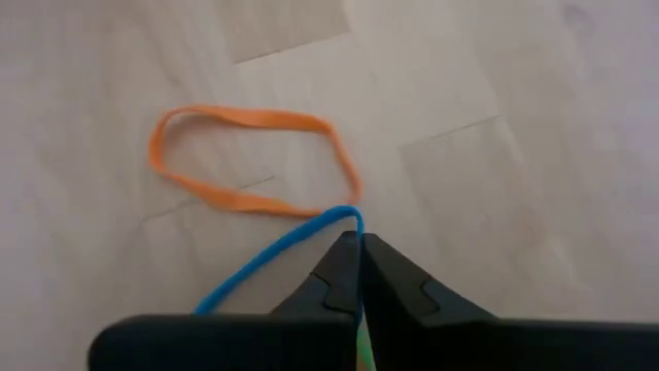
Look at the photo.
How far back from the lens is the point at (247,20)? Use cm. 13.0 centimeters, roughly.
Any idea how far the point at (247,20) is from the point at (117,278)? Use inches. Just about 4.1 inches.
